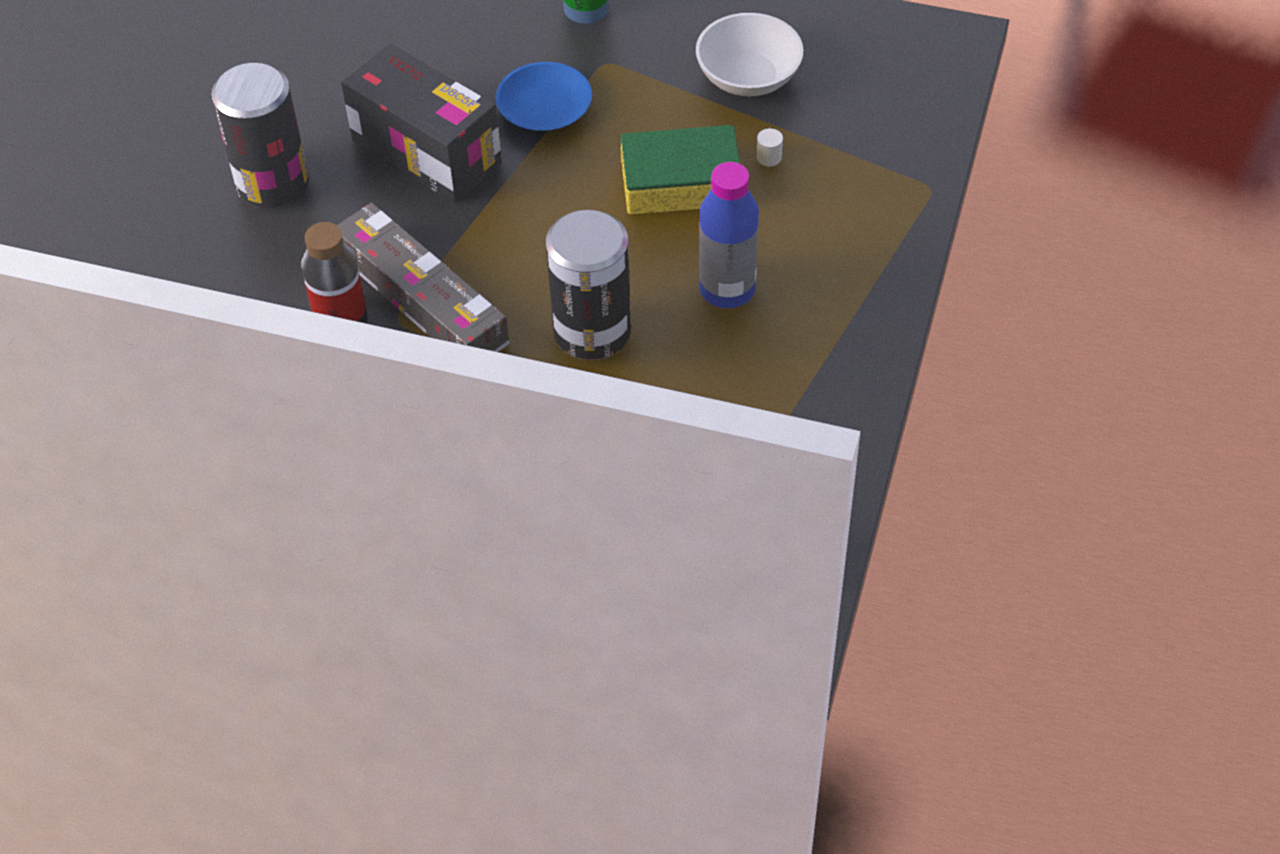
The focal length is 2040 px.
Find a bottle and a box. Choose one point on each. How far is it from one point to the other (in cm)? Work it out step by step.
Bottle: at (332, 274), depth ≈ 166.9 cm
Box: at (421, 283), depth ≈ 171.8 cm
Offset across the image ≈ 6.8 cm
Depth offset = 171.8 − 166.9 = 4.9 cm
Distance = √(offset across the image² + depth offset²) = √(6.8² + 4.9²) = 8.4 cm
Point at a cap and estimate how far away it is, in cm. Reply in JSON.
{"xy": [769, 147], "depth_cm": 182.1}
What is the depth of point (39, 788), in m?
1.816
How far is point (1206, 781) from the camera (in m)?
2.360
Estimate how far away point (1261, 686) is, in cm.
243.2
